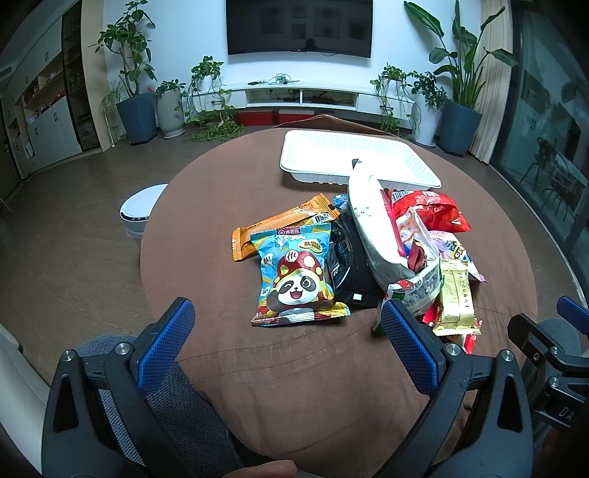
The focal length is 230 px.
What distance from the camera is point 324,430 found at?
0.369 feet

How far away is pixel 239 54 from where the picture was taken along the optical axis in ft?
5.157

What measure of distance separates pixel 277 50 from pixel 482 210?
2094 mm

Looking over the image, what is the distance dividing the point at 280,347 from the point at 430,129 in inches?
88.00

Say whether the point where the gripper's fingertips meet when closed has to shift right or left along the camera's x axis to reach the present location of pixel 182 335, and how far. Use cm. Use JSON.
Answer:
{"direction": "left", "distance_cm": 4.7}

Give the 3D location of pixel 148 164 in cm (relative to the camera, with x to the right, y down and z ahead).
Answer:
(-110.9, -56.8, 150.3)

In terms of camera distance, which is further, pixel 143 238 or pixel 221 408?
pixel 143 238

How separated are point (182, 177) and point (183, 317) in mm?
333

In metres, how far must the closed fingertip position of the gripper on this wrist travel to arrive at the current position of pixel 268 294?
0.066

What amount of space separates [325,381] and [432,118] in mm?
2227

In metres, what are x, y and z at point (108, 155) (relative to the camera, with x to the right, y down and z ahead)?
(-2.000, -0.903, 1.827)

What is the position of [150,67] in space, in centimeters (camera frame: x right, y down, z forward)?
(-135.6, -166.4, 144.9)

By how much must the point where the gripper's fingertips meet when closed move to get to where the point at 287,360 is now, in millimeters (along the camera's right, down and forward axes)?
(0, 59, 23)

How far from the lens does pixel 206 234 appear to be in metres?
0.255

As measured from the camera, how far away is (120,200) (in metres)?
1.193

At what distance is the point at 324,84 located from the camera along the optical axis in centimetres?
168.2

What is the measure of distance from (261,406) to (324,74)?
2259 mm

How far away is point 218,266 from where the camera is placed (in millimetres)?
221

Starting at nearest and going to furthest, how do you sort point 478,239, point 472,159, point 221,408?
1. point 221,408
2. point 478,239
3. point 472,159

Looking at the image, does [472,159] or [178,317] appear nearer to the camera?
[178,317]

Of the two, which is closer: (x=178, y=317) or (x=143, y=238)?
(x=178, y=317)

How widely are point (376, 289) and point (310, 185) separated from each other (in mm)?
190

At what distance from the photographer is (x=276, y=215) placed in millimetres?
275

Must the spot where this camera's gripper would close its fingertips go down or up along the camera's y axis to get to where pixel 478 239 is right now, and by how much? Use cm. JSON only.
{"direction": "up", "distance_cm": 2.9}

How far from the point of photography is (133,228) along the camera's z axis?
595 mm

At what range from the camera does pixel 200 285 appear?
20.4 centimetres

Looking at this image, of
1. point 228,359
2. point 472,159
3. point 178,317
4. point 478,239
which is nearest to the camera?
point 178,317
